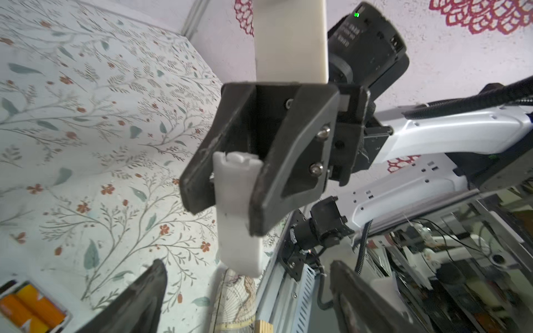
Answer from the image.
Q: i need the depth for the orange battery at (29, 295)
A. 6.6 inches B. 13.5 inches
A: A
